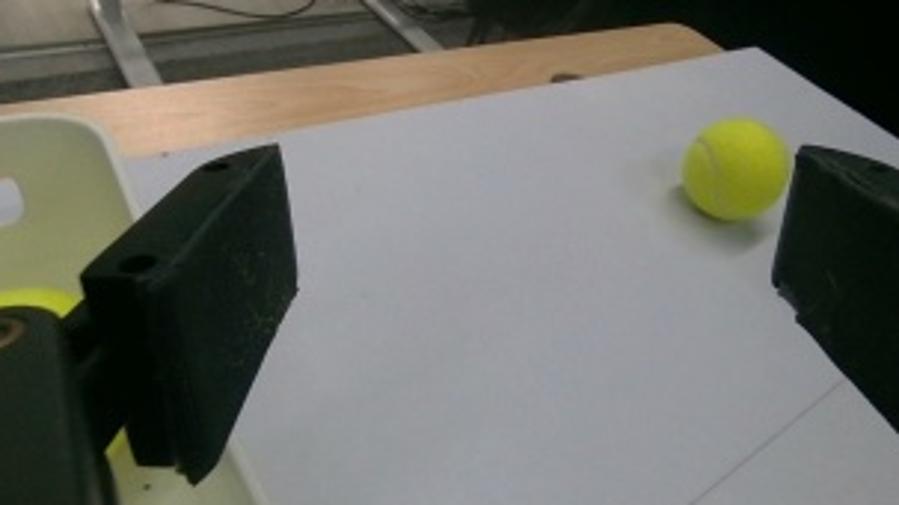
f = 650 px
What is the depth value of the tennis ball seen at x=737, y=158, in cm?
39.6 centimetres
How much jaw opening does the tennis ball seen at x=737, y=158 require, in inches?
2.6 inches
